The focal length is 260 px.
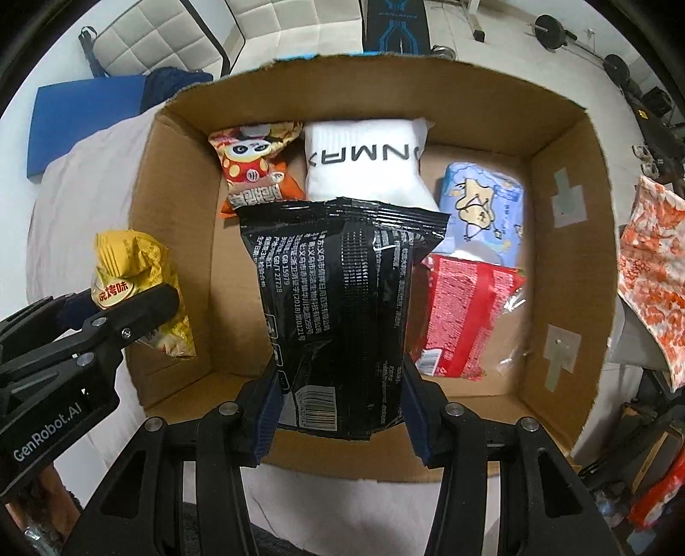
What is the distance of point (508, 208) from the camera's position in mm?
171

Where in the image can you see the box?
(555, 128)

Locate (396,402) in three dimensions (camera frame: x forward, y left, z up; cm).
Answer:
(9.8, -2.2, -4.6)

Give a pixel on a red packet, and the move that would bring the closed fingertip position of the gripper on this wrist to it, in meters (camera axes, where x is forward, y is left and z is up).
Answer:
(462, 317), offset (0.037, -0.082, 0.017)

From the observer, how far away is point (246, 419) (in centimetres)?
6.8

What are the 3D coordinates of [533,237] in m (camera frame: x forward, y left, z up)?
(0.197, -0.181, 0.049)

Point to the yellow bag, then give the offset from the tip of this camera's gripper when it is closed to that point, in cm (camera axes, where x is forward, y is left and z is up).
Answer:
[141, 264], offset (-2.8, 9.8, 4.8)

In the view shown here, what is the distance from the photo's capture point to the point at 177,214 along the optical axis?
0.191 m

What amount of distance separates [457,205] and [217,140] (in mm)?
208

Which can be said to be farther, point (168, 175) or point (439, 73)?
point (168, 175)

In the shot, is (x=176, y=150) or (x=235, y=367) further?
(x=235, y=367)

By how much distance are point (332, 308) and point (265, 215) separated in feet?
0.145

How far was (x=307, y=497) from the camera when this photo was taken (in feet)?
0.811

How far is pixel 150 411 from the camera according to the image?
0.152 meters

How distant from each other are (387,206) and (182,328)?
0.118 meters

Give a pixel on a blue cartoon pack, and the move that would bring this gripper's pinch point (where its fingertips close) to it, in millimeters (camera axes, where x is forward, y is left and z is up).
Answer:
[483,205], offset (42, -106, 99)

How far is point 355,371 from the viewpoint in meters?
0.093

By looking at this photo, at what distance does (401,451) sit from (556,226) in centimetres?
21.3

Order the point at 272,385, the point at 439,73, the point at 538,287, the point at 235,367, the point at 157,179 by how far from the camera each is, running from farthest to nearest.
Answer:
1. the point at 235,367
2. the point at 538,287
3. the point at 157,179
4. the point at 439,73
5. the point at 272,385

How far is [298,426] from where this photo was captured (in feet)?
0.341

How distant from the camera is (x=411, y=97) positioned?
0.145 meters

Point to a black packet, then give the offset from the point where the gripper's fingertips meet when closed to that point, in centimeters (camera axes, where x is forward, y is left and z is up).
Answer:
[339, 291], offset (-4.4, 0.2, 3.6)
